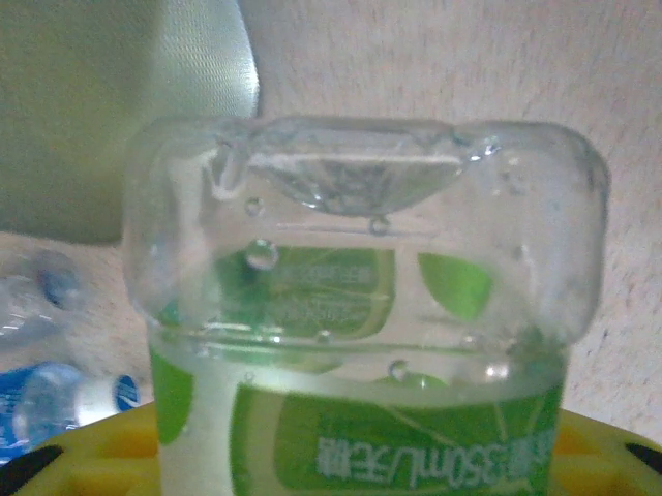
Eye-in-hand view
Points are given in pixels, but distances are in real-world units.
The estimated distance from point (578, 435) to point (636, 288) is 25 cm.
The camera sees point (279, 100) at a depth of 29 cm.
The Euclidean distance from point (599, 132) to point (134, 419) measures 32 cm.
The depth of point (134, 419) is 7 cm.
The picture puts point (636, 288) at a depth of 26 cm.
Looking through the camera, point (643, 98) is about 28 cm away.
